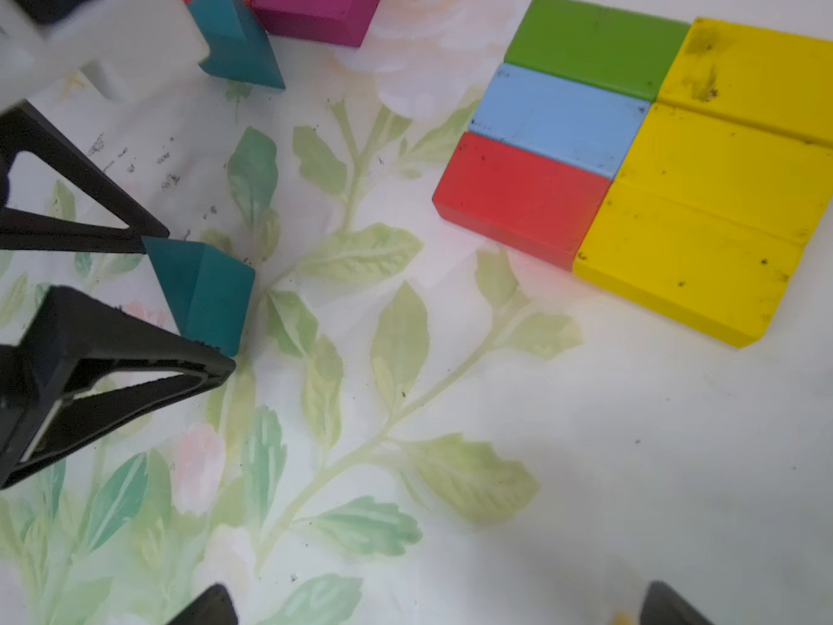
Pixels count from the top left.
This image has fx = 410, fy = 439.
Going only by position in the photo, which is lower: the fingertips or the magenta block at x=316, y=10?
the fingertips

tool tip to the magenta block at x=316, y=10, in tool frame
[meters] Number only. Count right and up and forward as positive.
(-0.059, 0.142, 0.187)

